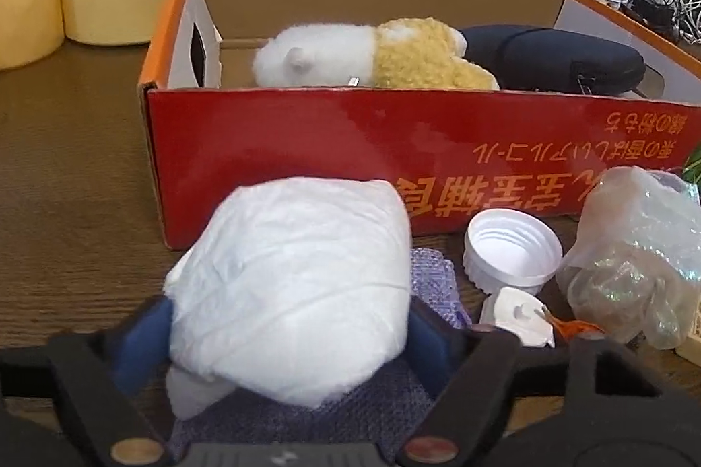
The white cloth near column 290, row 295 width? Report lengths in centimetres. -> 6.4 cm
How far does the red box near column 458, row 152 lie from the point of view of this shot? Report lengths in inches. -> 7.0 in
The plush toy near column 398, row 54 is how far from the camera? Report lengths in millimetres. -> 245 mm
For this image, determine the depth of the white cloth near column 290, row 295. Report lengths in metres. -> 0.120 m
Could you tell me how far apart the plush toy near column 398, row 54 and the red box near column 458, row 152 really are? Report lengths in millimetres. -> 86 mm
